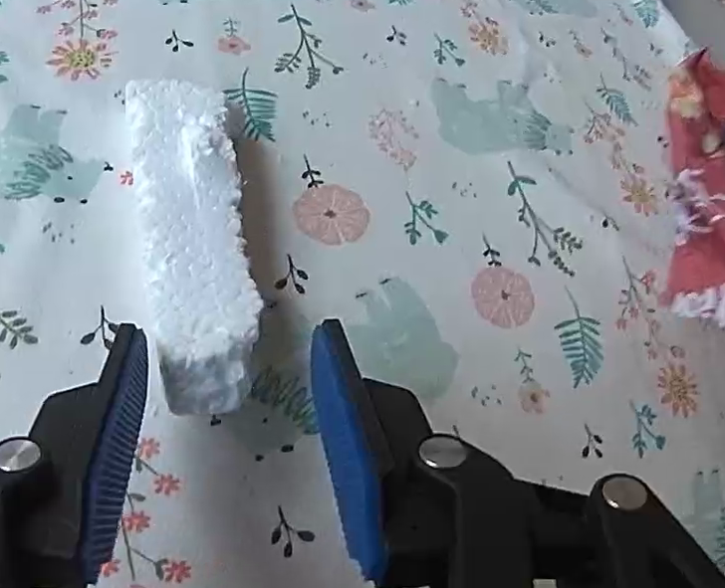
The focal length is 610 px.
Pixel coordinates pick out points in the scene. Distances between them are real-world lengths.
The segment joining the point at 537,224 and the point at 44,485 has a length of 6.8 inches.
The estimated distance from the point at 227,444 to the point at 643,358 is 5.3 inches.
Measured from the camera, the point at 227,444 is 5.3 inches away.
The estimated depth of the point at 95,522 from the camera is 2.9 inches.
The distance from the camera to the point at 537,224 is 8.0 inches.
